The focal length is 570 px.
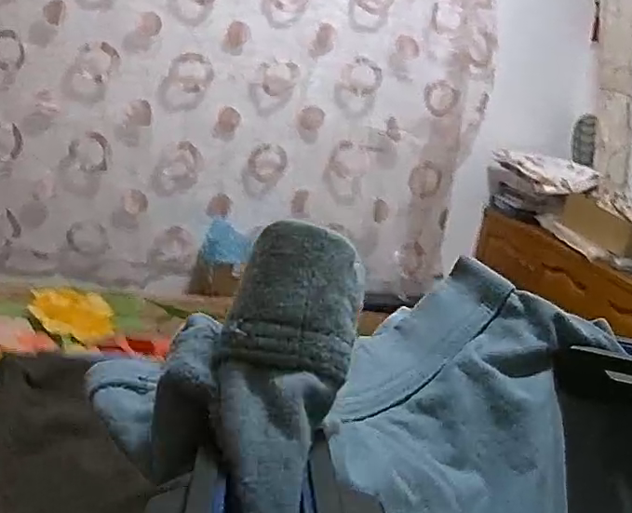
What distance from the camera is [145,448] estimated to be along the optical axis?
0.111 m

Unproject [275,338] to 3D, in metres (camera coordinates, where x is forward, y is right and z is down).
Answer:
(0.109, -0.008, 0.016)

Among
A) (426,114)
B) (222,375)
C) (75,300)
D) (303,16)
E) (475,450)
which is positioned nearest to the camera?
(222,375)

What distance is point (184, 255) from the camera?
2.096 meters

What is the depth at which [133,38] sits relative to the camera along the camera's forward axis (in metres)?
1.800

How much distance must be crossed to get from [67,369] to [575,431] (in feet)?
0.855

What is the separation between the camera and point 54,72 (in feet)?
5.727

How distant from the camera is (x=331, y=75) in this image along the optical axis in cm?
203.7

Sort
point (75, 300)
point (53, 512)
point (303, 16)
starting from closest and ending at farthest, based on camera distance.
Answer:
point (53, 512)
point (75, 300)
point (303, 16)

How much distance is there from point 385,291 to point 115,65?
134.7 cm

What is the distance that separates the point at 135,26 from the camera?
1.786 m

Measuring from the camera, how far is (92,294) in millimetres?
1332

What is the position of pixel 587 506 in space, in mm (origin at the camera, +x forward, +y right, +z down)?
(190, 109, 94)

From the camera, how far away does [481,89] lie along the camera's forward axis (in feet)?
7.198

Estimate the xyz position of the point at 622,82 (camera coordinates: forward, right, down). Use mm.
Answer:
(1979, 1229, -708)

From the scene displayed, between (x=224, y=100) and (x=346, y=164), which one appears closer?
(x=224, y=100)

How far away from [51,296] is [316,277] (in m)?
1.309

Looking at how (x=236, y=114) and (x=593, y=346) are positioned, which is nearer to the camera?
(x=593, y=346)

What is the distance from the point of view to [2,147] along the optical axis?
1762 mm

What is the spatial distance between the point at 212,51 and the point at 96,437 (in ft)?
6.051

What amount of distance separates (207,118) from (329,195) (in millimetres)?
544

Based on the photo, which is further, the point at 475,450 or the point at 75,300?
the point at 75,300

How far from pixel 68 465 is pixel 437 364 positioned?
0.171m
